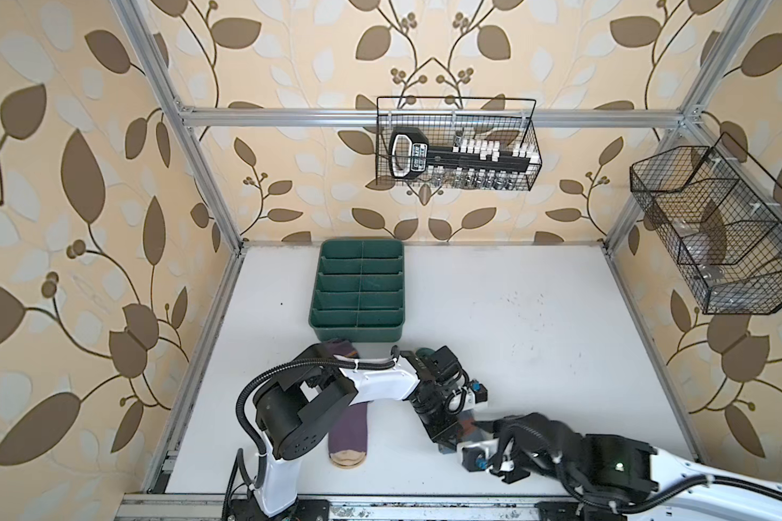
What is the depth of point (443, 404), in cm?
78.5
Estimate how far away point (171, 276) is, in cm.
94.9
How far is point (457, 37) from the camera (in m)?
0.815
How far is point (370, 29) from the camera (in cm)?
80.6
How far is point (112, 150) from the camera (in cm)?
75.4
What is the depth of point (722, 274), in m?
0.733
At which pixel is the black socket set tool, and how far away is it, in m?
(411, 156), 0.852 m
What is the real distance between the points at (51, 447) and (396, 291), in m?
0.716
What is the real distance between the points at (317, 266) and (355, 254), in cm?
12.1
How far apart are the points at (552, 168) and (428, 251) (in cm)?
41.9
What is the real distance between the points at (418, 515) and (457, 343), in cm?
43.4
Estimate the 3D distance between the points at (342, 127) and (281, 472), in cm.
76.9
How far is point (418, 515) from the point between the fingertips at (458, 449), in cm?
15.0
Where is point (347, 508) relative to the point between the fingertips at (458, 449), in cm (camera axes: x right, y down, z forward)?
-22.7, 9.2, -5.9
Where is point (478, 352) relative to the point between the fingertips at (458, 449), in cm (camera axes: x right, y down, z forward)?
8.6, -16.8, 21.2
